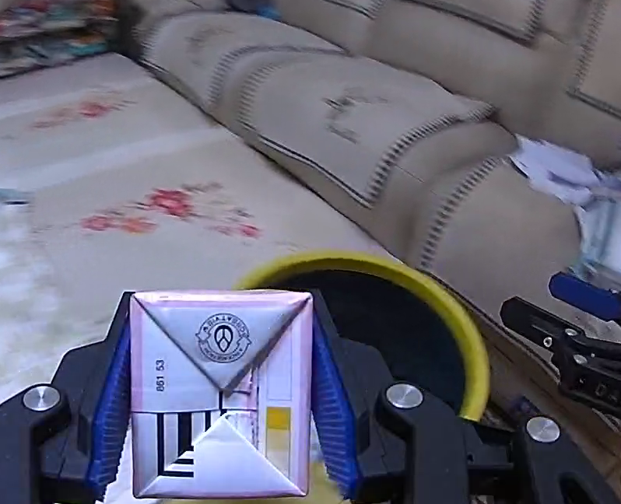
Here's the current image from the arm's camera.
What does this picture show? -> A robot gripper holds a small carton near a round dark bin with a yellow rim, with a beige sofa and a floral-patterned surface behind.
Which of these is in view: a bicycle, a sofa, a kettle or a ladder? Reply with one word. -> Sofa
If you measured straight from the yellow-rimmed bin located at (374, 263) to the spot at (129, 267) with a ruler, what would you get? Reply in plain English. -> Just about 2.5 ft.
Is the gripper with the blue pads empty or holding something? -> It is holding something between its pads.
How far does the pink drink carton located at (219, 393) sit from the spot at (79, 88)? Reply in plain English. -> Straight line: 7.0 ft.
